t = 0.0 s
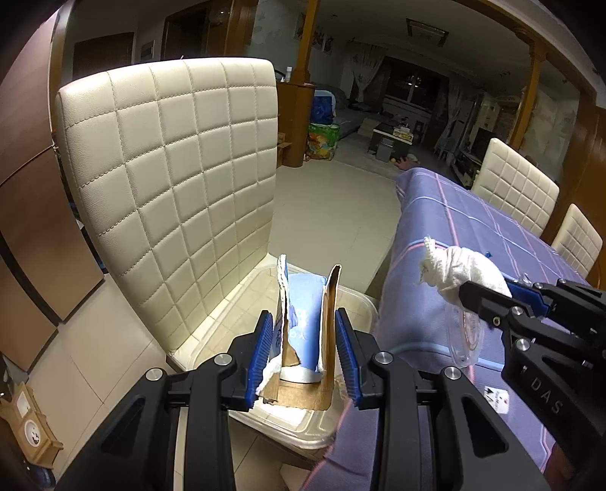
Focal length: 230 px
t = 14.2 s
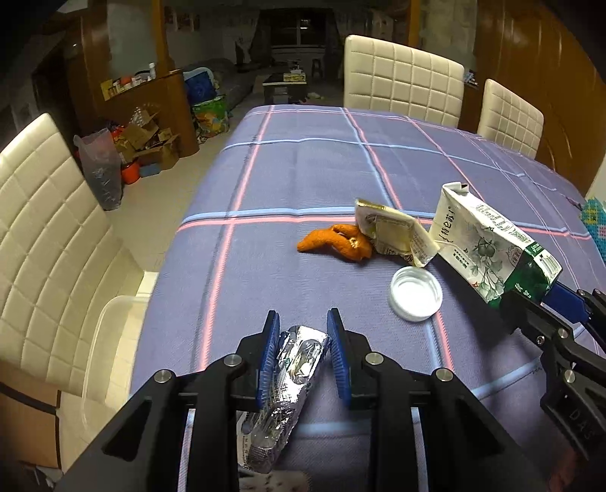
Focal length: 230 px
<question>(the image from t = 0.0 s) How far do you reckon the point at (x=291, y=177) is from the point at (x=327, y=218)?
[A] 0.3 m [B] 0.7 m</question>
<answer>[B]</answer>
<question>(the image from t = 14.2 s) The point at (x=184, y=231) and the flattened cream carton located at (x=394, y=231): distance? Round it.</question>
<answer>0.2 m</answer>
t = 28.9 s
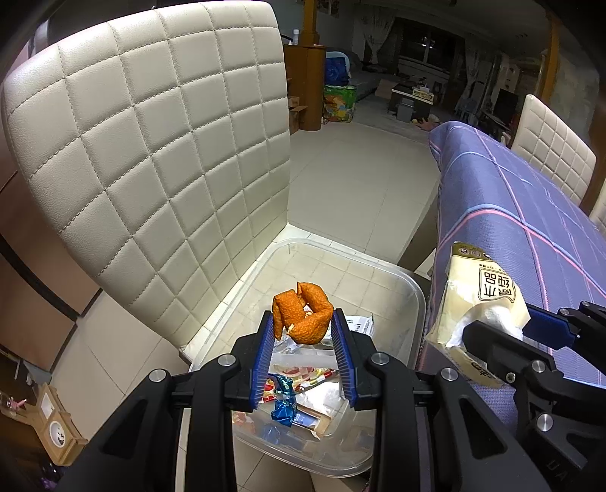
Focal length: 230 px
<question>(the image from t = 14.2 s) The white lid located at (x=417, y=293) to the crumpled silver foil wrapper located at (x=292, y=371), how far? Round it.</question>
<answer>0.1 m</answer>
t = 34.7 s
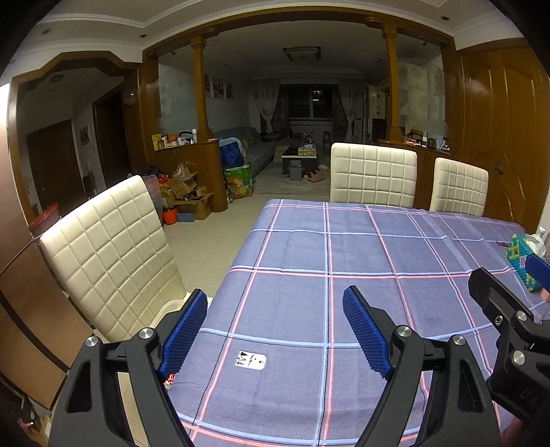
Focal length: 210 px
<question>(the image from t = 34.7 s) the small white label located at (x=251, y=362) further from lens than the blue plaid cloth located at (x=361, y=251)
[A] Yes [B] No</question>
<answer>[B]</answer>
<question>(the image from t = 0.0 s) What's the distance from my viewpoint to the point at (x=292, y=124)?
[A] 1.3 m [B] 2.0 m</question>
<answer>[B]</answer>
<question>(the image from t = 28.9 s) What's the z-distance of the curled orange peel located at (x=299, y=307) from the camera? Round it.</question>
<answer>0.1 m</answer>
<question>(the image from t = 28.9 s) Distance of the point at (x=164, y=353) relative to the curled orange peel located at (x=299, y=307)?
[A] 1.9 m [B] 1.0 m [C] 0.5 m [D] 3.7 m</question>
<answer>[B]</answer>
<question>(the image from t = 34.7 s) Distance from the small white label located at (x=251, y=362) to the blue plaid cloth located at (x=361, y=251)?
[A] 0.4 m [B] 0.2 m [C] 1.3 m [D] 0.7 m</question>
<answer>[A]</answer>
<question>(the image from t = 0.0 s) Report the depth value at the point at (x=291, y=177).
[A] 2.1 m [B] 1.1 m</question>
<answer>[A]</answer>
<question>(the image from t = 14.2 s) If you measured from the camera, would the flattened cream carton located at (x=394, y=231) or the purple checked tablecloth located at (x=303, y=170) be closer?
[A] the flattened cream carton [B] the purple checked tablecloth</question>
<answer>[A]</answer>
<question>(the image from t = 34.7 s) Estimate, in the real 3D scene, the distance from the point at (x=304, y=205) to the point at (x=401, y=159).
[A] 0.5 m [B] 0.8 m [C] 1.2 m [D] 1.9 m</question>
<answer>[A]</answer>
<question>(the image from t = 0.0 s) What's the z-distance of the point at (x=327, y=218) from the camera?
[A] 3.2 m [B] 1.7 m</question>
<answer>[B]</answer>
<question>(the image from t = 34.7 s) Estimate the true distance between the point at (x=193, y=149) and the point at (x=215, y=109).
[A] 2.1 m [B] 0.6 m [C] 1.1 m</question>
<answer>[A]</answer>
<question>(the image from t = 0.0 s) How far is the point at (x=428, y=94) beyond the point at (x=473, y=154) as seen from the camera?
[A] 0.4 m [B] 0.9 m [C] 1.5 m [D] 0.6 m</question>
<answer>[B]</answer>
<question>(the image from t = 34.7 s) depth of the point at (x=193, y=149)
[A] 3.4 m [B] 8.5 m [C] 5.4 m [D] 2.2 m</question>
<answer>[D]</answer>
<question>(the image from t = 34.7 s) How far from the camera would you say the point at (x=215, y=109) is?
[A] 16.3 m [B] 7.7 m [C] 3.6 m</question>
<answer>[C]</answer>
